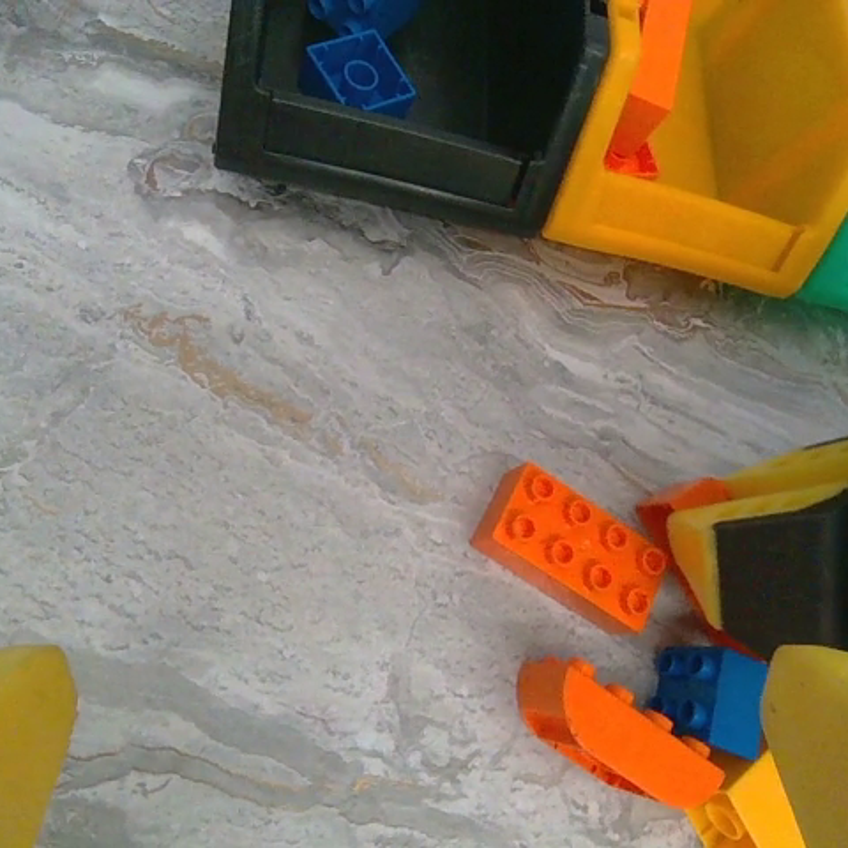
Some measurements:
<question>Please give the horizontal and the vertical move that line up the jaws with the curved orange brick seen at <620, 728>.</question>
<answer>6.3 cm to the right, then 10.3 cm down</answer>
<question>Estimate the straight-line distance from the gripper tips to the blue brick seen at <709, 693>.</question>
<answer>~17.6 cm</answer>
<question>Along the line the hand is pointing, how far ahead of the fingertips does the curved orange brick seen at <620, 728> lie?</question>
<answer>~8.2 cm</answer>
